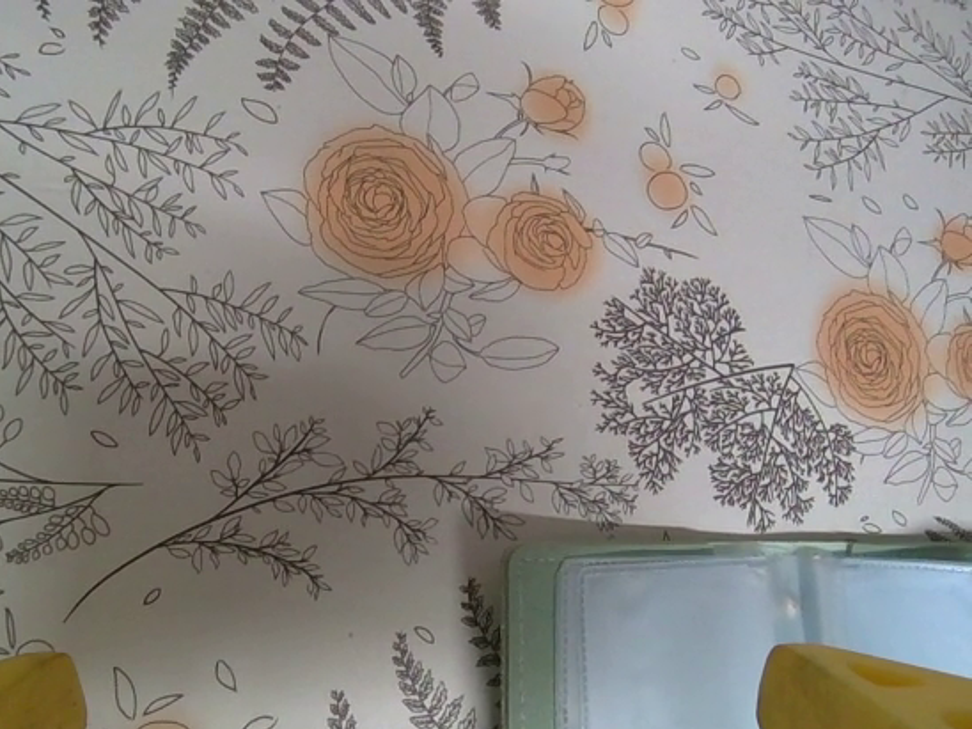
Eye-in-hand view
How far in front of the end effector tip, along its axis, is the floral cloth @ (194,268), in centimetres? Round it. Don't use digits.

Eight centimetres.

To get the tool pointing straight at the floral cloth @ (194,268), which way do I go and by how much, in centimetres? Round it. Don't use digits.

Five centimetres left, four centimetres up.

